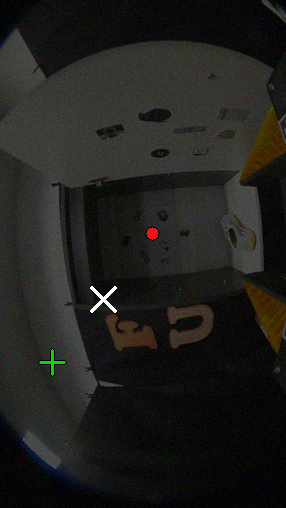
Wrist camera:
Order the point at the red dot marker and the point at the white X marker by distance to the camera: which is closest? the point at the white X marker
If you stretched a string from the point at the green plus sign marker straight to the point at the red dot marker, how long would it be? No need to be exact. 175cm
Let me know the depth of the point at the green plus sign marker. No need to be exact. 142cm
